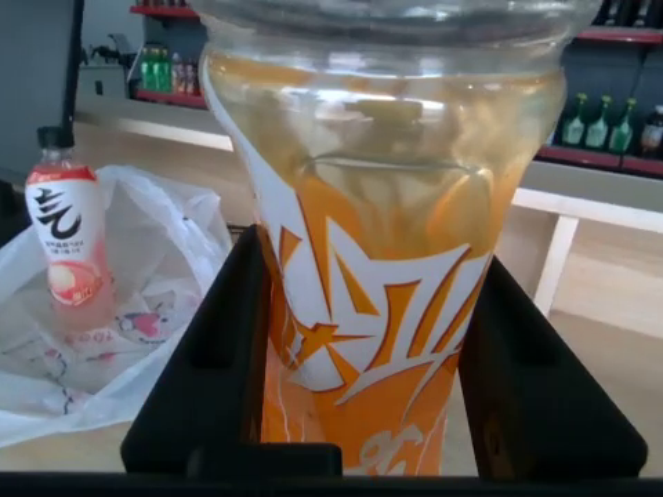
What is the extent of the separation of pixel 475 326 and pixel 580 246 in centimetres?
50.0

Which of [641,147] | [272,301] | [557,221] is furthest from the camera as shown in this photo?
[641,147]

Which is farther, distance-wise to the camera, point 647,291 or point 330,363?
point 647,291

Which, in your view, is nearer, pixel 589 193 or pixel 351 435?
pixel 351 435

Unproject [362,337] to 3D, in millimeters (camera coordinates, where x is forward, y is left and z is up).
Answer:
(88, -6, -17)

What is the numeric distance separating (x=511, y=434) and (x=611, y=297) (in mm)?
548

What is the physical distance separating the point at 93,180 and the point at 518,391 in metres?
0.455

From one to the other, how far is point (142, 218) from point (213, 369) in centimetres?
51.2

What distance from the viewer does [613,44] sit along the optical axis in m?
1.806

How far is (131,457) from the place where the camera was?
66 mm

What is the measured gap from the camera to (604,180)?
0.516 meters

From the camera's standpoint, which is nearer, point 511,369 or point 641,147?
point 511,369

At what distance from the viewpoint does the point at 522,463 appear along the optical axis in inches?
2.75

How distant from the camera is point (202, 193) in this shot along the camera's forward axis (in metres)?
0.540

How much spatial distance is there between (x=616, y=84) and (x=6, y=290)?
2170 millimetres

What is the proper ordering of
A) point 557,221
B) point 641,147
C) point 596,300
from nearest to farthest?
point 557,221 → point 596,300 → point 641,147

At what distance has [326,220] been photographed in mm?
76

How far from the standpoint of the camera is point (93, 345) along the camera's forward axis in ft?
1.500

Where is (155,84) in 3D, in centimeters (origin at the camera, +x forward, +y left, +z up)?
(225.6, 87.6, 81.4)

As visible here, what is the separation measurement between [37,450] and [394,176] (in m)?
0.398

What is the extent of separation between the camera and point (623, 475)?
66mm

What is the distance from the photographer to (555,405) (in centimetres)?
7.2

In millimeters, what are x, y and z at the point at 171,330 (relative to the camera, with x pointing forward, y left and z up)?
(481, 169, -88)
